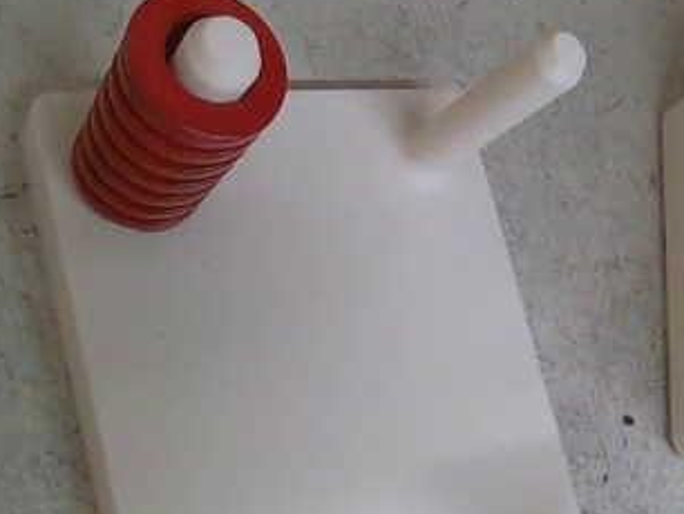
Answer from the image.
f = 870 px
Operator: How far from the camera would you say pixel (470,27) is? Use mm.
Robot: 286 mm
Operator: Give me the direct distance from the flat white plastic peg board near (305,381) to pixel (141,191). Use mm.
Robot: 59 mm
Operator: depth of pixel (141,191)
Use mm.
Robot: 178 mm
Operator: What depth would a depth sensor at the camera report for the flat white plastic peg board near (305,381)? Use mm.
Robot: 205 mm
Operator: Camera distance of pixel (213,385)? Use mm.
Robot: 195 mm
Operator: Which sits further from the lens, pixel (30,280) or pixel (595,182)?
Robot: Pixel (595,182)
Operator: Is distance camera to pixel (383,240) smaller than 100 mm? Yes or no?
Robot: No
